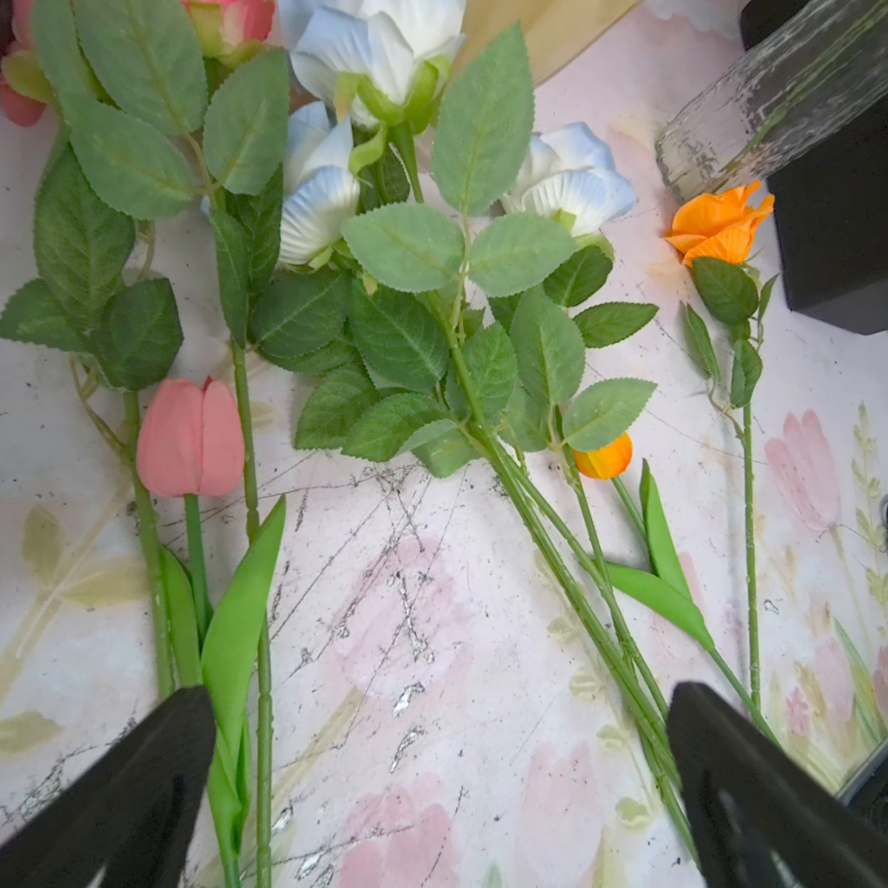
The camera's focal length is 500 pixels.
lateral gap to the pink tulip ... left: 0.090 metres
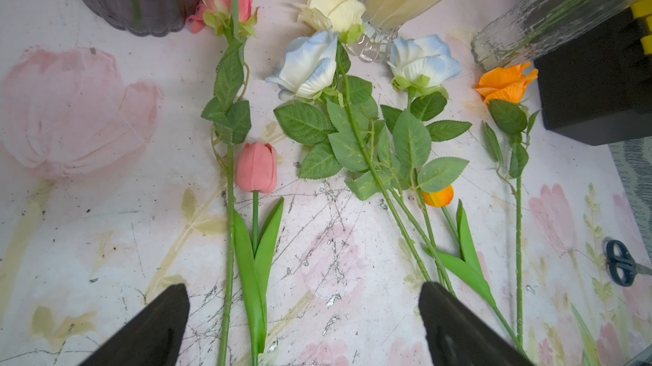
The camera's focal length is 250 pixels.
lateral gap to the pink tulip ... left: 0.040 metres
